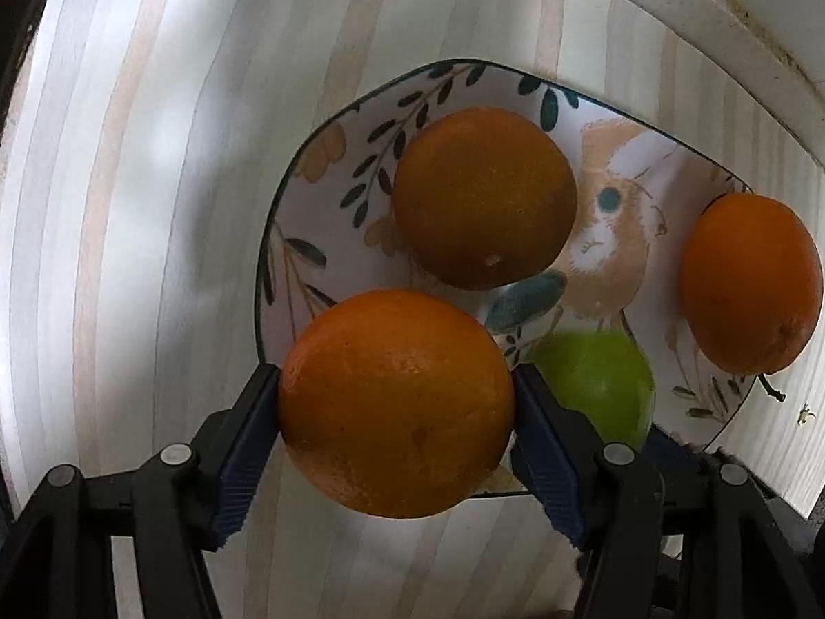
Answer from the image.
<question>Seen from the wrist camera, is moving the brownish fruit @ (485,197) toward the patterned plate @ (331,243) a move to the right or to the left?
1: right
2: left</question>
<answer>2</answer>
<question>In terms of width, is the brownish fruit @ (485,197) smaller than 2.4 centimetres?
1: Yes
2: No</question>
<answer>2</answer>
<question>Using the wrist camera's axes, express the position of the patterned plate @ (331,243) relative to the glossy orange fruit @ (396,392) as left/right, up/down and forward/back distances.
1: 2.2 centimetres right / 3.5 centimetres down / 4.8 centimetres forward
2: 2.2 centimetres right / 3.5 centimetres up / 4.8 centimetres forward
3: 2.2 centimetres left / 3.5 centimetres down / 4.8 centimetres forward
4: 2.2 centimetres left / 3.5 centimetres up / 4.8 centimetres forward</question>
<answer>4</answer>
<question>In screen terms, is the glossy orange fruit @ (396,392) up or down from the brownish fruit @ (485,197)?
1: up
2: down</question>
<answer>2</answer>
